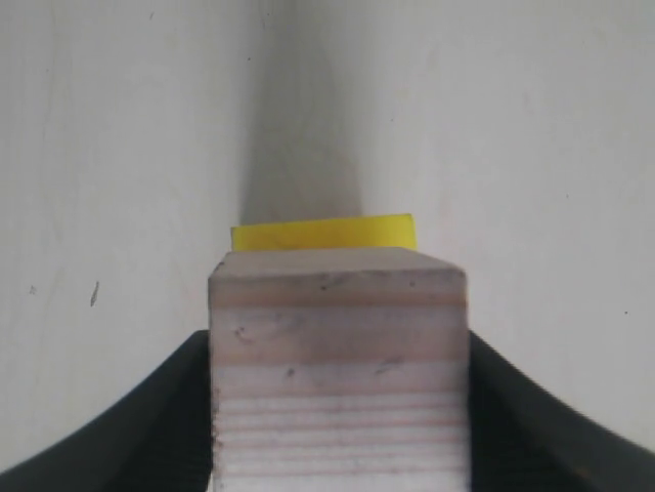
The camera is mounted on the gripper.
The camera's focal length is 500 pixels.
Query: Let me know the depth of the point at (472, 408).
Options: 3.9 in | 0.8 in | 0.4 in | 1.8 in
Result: 3.9 in
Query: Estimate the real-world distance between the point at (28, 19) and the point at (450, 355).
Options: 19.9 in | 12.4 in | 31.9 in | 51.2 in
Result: 12.4 in
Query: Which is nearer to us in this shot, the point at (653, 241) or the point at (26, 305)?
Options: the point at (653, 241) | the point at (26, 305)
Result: the point at (26, 305)
